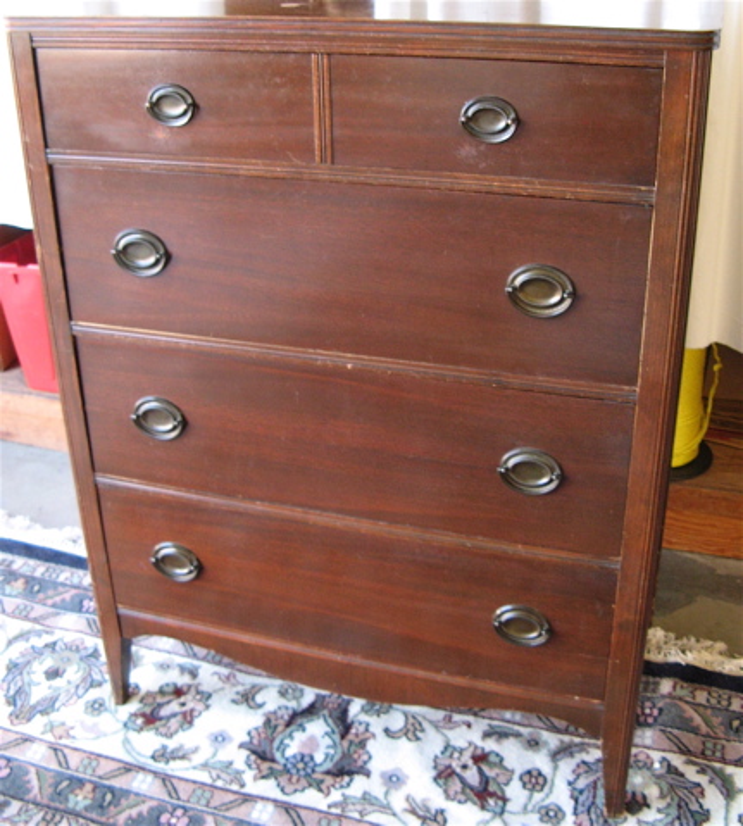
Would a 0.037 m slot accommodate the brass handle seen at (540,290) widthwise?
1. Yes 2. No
2.
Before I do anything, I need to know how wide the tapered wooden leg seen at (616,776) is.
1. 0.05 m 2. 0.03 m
2.
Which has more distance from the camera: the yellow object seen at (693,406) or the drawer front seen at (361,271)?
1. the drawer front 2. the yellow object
2.
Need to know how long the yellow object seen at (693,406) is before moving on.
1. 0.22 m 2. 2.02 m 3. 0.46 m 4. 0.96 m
1.
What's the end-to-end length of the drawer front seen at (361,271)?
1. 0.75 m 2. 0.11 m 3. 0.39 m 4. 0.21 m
1.
